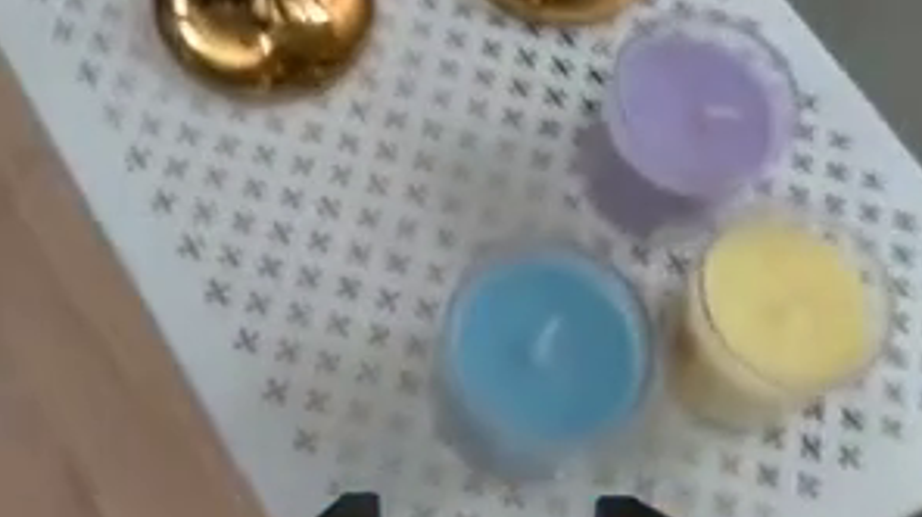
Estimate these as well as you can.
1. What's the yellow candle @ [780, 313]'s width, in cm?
4.6
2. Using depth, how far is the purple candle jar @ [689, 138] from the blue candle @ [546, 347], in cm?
7.6
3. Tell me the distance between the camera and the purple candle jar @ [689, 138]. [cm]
27.2
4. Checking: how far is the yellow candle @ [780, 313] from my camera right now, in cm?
25.1
